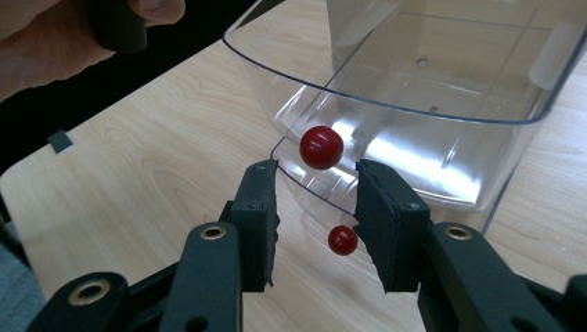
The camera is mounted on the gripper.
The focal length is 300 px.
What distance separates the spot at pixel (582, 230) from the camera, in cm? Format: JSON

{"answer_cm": 19.3}

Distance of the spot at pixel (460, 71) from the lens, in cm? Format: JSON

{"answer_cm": 31.3}

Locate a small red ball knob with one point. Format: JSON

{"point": [320, 147]}

